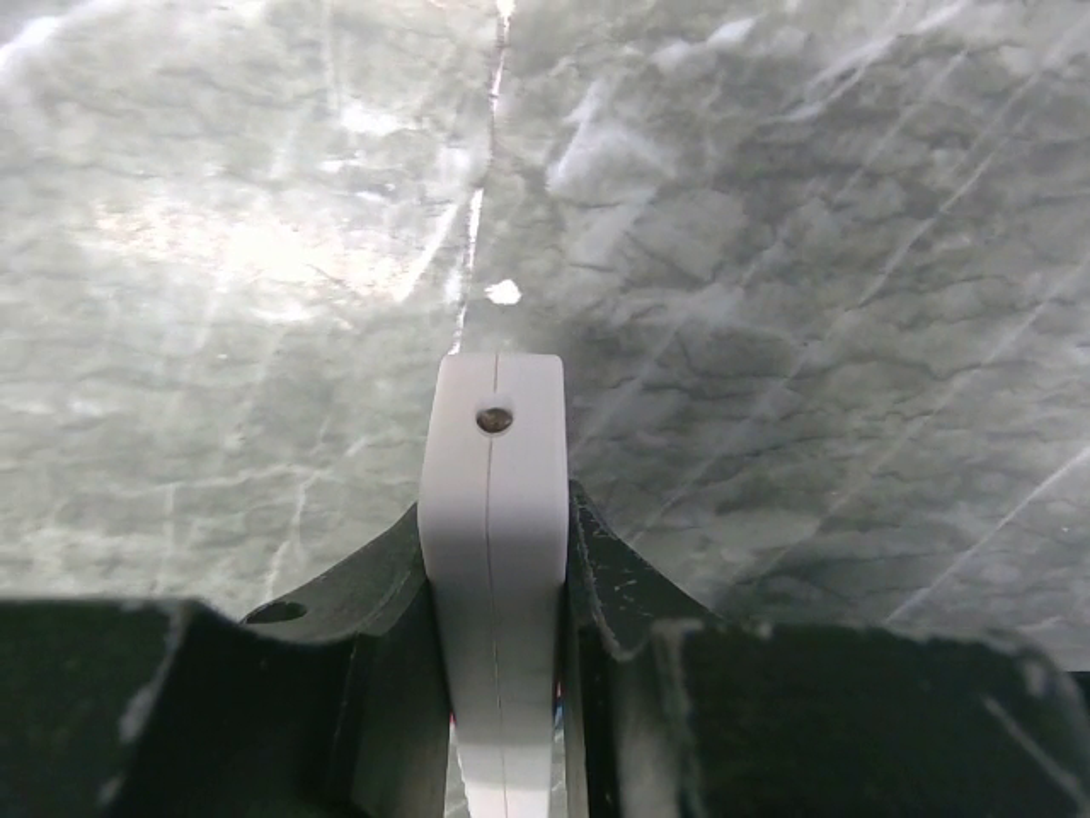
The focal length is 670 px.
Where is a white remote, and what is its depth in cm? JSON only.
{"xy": [494, 484], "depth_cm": 9.1}
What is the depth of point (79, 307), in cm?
14.8
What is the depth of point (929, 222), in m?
0.14
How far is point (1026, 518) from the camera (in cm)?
17.0
